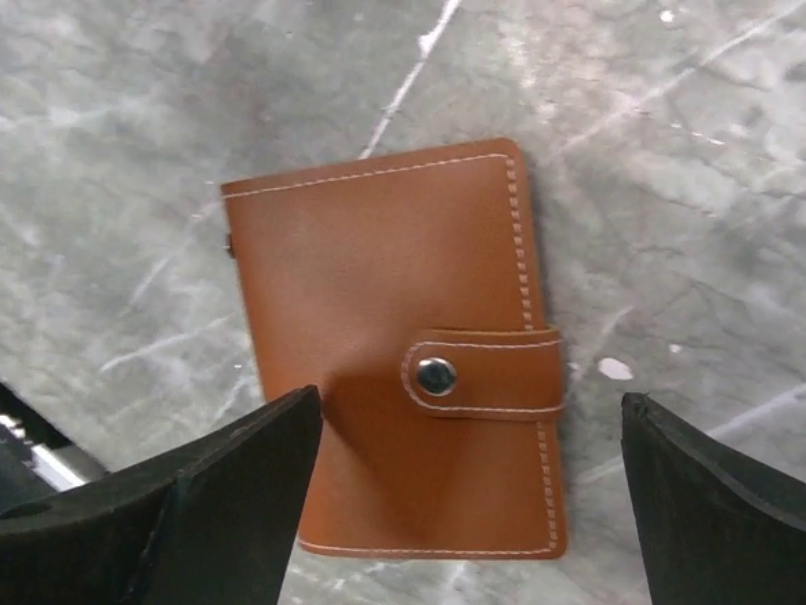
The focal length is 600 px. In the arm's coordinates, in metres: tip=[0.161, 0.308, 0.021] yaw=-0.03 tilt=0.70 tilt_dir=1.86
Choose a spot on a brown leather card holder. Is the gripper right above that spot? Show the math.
Brown leather card holder: at (382, 245)
Where the gripper would land: (466, 403)
Error right in the image ≈ -0.018 m
Error up in the image ≈ 0.038 m
Image right, in the arm's axes = (cos(yaw), sin(yaw)) = (cos(-0.03), sin(-0.03)) = (1.000, -0.030)
Image up, in the arm's axes = (-sin(yaw), cos(yaw)) = (0.030, 1.000)
Move = error right * image right + error up * image up = -0.018 * (1.000, -0.030) + 0.038 * (0.030, 1.000) = (-0.017, 0.039) m
New position = tip + move = (0.161, 0.308) + (-0.017, 0.039) = (0.144, 0.347) m
Distance to move = sqrt((-0.017)^2 + 0.039^2) = 0.043 m
Lined up (within 0.02 m)? 0.043 >= 0.02, so no
